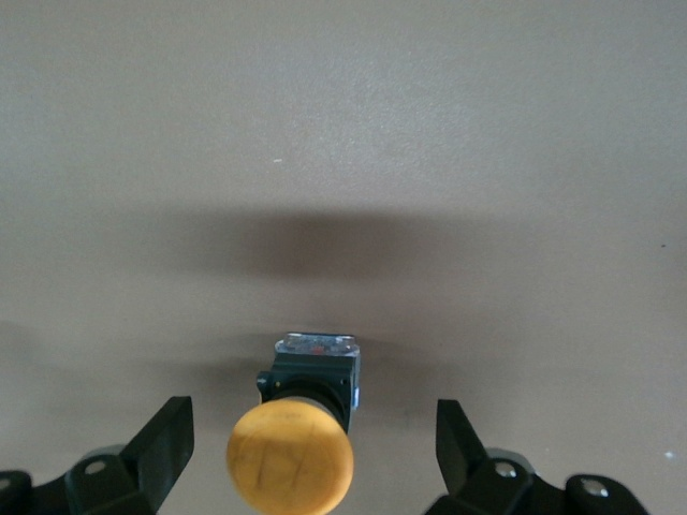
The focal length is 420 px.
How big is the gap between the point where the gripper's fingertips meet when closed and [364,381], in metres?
0.042

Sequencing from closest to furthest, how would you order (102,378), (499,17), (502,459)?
1. (502,459)
2. (499,17)
3. (102,378)

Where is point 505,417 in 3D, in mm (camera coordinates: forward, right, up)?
(204, 78, -78)

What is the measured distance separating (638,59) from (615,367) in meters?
0.140

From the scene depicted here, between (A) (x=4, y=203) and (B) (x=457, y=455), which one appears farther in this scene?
(A) (x=4, y=203)

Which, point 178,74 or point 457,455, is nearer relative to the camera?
point 457,455

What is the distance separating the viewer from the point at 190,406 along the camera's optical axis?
0.490 feet

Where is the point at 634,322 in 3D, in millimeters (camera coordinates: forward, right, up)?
(195, 137, -30)

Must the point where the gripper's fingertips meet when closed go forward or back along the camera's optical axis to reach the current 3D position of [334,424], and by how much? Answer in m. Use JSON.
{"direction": "back", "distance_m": 0.041}

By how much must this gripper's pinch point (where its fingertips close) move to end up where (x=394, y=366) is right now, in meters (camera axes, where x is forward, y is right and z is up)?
(0.036, 0.034, 0.008)

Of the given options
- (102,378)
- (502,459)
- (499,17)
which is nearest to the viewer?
(502,459)

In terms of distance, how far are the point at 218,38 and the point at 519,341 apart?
19.2 centimetres

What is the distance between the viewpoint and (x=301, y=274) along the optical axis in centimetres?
19.2

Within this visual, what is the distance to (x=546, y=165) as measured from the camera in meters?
0.183

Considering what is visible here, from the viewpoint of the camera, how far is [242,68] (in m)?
0.178

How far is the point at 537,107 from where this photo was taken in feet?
0.588

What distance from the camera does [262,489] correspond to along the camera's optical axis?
0.122m

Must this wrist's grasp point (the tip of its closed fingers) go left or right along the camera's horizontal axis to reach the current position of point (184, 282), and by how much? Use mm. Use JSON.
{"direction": "left", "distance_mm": 65}

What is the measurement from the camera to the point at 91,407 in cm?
20.5

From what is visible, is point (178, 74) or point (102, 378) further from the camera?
point (102, 378)

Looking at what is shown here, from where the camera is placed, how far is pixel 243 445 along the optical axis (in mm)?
122

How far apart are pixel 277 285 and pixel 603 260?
151 millimetres

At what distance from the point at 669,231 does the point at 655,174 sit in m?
0.027

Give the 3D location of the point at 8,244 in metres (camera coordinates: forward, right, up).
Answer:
(0.191, -0.157, 0.007)

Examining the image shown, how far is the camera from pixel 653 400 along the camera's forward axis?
20.2 cm

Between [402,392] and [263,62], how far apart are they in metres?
0.163

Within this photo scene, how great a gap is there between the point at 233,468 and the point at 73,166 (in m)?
0.150
